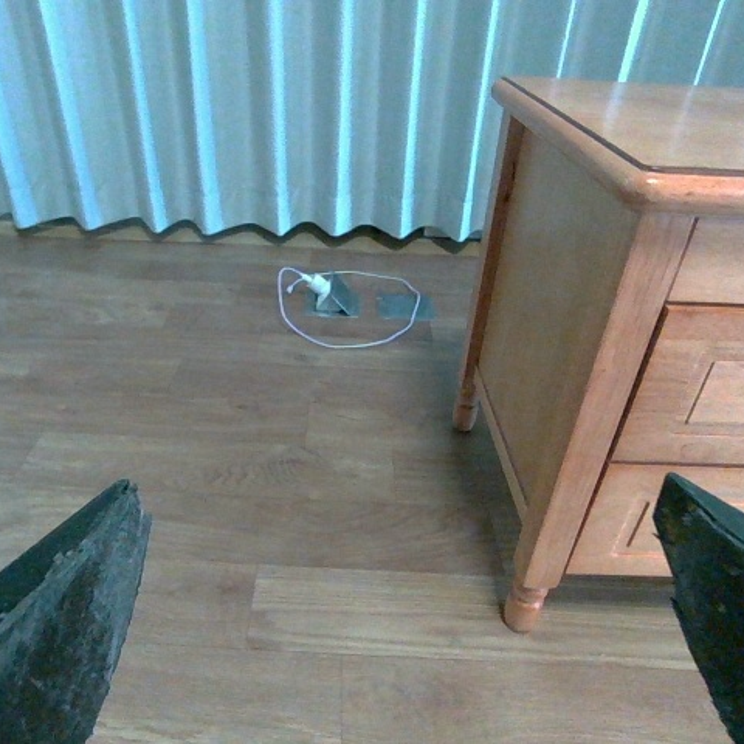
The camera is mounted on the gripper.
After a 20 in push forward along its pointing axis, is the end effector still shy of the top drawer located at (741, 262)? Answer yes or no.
no
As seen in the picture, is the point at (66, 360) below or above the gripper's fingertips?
In the picture, the point at (66, 360) is above the gripper's fingertips.
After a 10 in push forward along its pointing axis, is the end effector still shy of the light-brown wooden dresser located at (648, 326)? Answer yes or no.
yes
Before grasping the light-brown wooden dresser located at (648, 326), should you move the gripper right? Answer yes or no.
yes
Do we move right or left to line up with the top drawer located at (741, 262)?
To bring the tool in line with the top drawer located at (741, 262), nudge it right.
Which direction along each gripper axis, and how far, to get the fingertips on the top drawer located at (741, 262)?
In the gripper's frame, the offset from the fingertips to the top drawer located at (741, 262) is 10.8 in to the right, 2.8 in down and 12.9 in forward.
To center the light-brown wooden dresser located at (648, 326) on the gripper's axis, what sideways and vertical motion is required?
In the gripper frame, pointing the fingers straight at the light-brown wooden dresser located at (648, 326) calls for a shift of 8.8 in to the right and 4.7 in down.
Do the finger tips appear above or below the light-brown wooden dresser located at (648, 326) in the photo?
In the photo, the finger tips are below the light-brown wooden dresser located at (648, 326).
